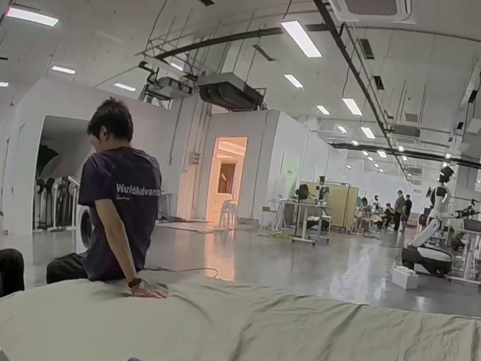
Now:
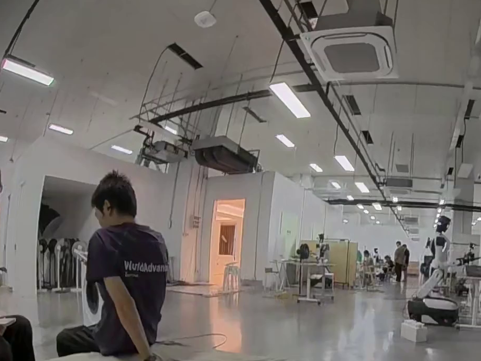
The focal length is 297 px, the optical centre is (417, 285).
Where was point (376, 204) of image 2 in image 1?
[382, 151]
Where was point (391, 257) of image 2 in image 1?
[391, 206]
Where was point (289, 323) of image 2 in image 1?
[282, 262]
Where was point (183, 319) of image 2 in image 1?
[177, 254]
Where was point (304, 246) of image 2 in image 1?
[304, 187]
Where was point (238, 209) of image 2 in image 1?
[239, 147]
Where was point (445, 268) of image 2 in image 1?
[443, 219]
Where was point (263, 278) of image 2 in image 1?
[260, 217]
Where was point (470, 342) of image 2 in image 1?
[460, 295]
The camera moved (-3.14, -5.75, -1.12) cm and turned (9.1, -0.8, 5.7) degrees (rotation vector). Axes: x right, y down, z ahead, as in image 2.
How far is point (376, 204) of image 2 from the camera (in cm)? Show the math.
In image 1: (382, 151)
Lens distortion: too large to triangulate
Estimated depth ≈ 725.0 cm
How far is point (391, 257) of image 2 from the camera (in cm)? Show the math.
In image 1: (391, 206)
Lens distortion: small
Corrected for the turn = (391, 206) rotated by (-9.1, 0.8, -5.7) degrees = (391, 257)
Parallax in x = 391 − 391 = 0 px, too small to triangulate
Estimated depth ≈ 719.6 cm
